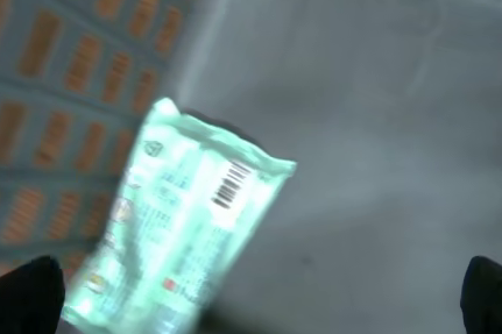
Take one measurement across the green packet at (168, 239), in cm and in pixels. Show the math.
Actual size ~ 7.3 cm
Edges: (110, 210), (229, 270)
Size in the image = sqrt((229 - 110)**2 + (270 - 210)**2) = 133 px
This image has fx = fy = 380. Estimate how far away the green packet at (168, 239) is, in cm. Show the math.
Depth = focal length * actual size / size in the image = 380 * 7.3 / 133 = 20.9 cm
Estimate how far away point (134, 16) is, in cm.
19.0
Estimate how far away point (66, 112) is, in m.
0.18
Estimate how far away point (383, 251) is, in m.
0.20
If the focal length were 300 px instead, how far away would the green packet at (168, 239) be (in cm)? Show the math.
Depth = focal length * actual size / size in the image = 300 * 7.3 / 133 = 16.5 cm
